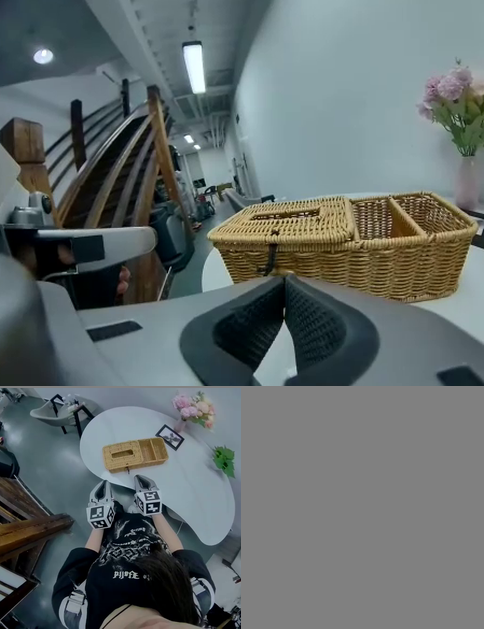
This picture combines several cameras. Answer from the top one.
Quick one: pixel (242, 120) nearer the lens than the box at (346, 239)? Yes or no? no
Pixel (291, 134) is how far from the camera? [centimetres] Depth: 114.5 centimetres.
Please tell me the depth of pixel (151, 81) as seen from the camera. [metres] About 2.180 metres from the camera.
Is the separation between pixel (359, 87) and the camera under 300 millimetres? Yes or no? no
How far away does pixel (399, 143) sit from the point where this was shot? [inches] About 14.4 inches from the camera.
